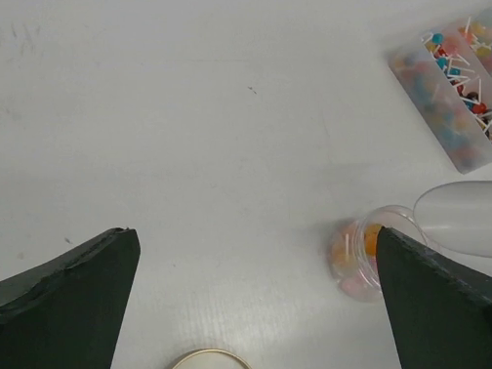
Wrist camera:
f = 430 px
How far sideways must you move the gripper to be aligned with the jar located at 351,252?
0.088 metres to the right.
How much more forward travel do the fingers need to be level with the jar located at 351,252?
0.126 metres.
